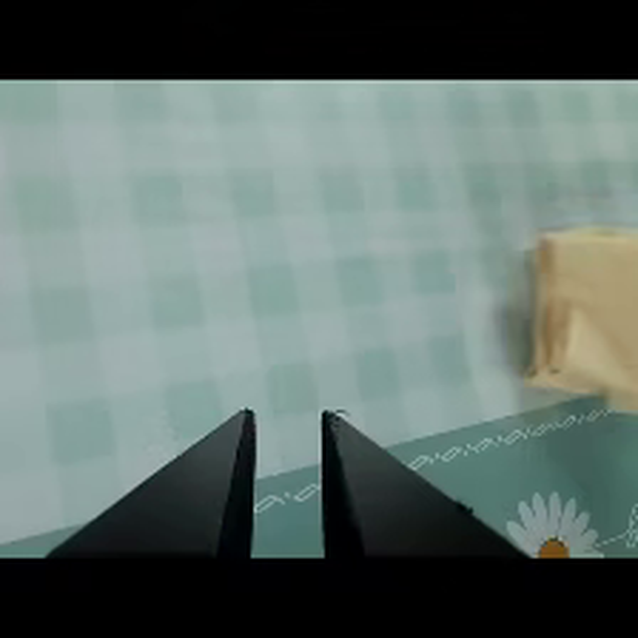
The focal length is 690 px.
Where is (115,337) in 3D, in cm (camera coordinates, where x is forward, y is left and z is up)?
(46.8, 12.4, -0.5)

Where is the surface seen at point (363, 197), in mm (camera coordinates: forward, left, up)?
(576, -55, 111)

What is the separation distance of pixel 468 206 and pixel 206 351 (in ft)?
0.940

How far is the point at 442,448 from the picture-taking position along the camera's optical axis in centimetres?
56.8

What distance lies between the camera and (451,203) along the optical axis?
61.5 centimetres

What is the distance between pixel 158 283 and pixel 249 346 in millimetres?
81

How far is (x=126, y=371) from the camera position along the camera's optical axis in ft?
1.533

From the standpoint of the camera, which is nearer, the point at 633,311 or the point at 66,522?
the point at 66,522

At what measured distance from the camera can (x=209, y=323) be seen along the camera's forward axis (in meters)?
0.498

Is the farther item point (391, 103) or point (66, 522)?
point (391, 103)

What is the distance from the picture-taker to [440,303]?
59.0 cm

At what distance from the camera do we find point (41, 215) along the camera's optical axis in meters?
0.462

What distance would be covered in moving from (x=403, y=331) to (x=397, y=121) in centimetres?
19.1

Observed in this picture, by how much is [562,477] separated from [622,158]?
0.348 metres

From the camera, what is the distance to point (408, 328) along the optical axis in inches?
22.50

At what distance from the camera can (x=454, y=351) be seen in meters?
0.588

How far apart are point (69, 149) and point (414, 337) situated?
304 millimetres

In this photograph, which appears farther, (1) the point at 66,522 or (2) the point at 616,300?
(2) the point at 616,300

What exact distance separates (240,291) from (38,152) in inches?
6.70

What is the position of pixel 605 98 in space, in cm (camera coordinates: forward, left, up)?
(72.7, -32.7, 24.7)

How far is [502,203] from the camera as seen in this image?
641 mm
